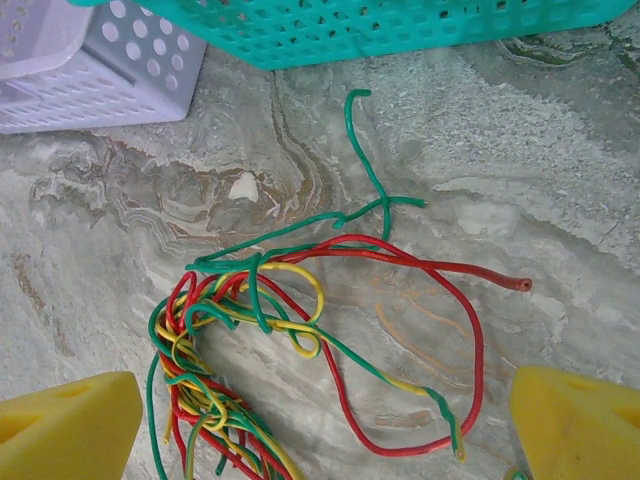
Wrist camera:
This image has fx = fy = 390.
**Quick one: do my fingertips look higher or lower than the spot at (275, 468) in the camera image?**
Higher.

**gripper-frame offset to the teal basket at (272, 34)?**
Left by 0.024 m / up by 0.082 m / forward by 0.145 m.

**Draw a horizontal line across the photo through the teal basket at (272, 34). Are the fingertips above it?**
No.

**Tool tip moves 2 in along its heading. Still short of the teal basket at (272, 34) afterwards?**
Yes.

